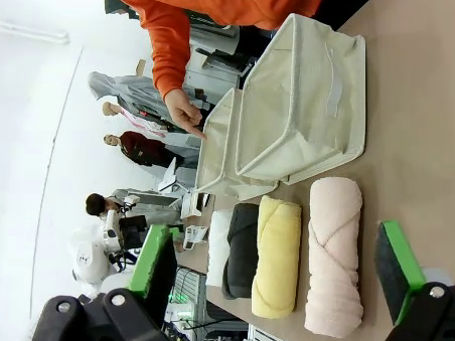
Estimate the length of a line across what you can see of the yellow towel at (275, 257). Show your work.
True size: about 7.0 cm
Edge pixels: (259, 256), (298, 260)
Apparent size = sqrt((298 - 259)^2 + (260 - 256)^2) = 39 px
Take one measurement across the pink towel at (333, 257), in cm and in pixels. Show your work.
True size: about 6.6 cm
Edge pixels: (309, 256), (358, 258)
Apparent size = sqrt((358 - 309)^2 + (258 - 256)^2) = 49 px
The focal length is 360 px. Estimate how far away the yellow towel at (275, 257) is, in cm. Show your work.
Distance from the camera = focal length * true size / apparent size = 360 * 7.0 / 39 = 64.6 cm
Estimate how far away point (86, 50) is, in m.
4.75
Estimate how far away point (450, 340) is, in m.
0.09
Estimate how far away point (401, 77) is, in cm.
48.9
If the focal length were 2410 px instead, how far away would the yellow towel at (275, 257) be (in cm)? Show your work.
Distance from the camera = focal length * true size / apparent size = 2410 * 7.0 / 39 = 432.6 cm
